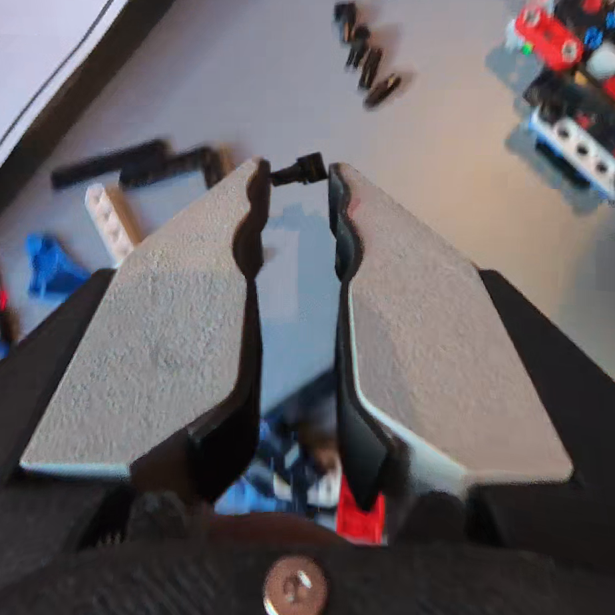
- Check the photo: how much farther is the point at (595,86) than the point at (361,335) in cm? Answer in JSON.
- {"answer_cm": 7.0}
- Check the photo: how much farther is the point at (606,145) than the point at (508,488) in cm? Answer in JSON.
- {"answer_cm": 9.6}
- Check the photo: how much farther is the small black pin @ (300,171) than the point at (610,476) in cm? Answer in JSON.
- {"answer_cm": 8.2}
- Check the photo: how much farther is the point at (82,229) than the point at (426,259) in cm? Answer in JSON.
- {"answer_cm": 11.3}
- dist the point at (508,488) to the small black pin @ (300,171) in cm? Answer in JSON.
- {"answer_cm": 10.6}
